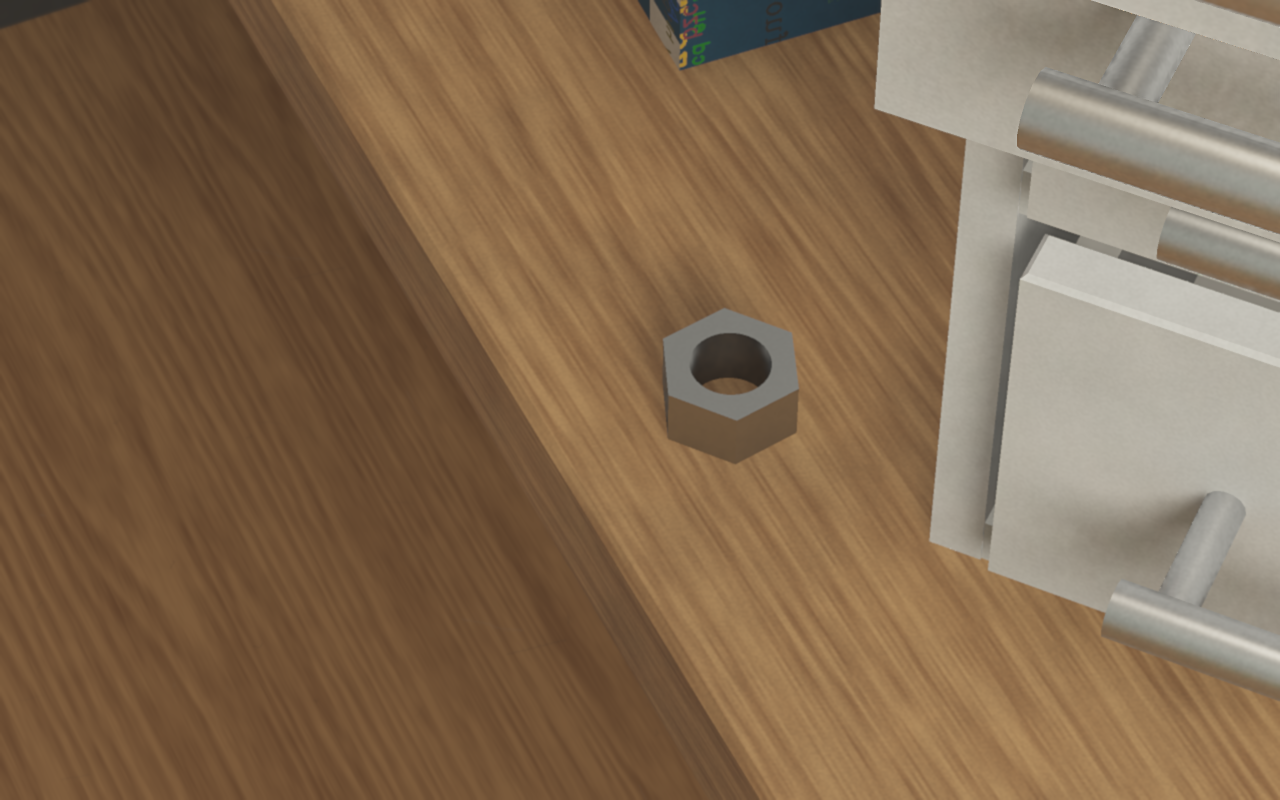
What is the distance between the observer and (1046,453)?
0.732 metres

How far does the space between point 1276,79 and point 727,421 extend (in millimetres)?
268

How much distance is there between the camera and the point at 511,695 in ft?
5.031

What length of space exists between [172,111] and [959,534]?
100.4 centimetres

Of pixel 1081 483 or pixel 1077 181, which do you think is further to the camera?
pixel 1081 483

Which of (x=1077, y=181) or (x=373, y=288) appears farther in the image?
(x=373, y=288)

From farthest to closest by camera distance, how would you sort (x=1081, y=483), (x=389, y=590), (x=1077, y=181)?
1. (x=389, y=590)
2. (x=1081, y=483)
3. (x=1077, y=181)

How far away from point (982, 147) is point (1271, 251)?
89mm

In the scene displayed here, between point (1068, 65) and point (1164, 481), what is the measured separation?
0.619ft

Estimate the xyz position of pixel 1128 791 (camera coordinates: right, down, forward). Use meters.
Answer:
(0.090, 0.072, 0.746)

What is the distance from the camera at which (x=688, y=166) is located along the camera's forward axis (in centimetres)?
85.1

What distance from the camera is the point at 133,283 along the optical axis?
1671 millimetres

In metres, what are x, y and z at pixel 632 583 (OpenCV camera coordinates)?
(-0.001, 0.035, 0.779)

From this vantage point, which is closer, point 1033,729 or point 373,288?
point 1033,729

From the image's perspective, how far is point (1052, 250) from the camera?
706 mm

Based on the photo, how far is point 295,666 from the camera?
1.542 m

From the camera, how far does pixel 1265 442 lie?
70.4 centimetres

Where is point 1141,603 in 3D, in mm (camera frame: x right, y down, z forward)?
(87, 35, 700)

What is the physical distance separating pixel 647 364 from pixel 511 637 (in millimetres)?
745

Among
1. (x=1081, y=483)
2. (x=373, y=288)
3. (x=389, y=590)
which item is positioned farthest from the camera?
(x=373, y=288)

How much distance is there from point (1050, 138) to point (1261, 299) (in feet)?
1.014

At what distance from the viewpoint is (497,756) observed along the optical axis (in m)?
1.515

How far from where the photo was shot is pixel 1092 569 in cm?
75.0
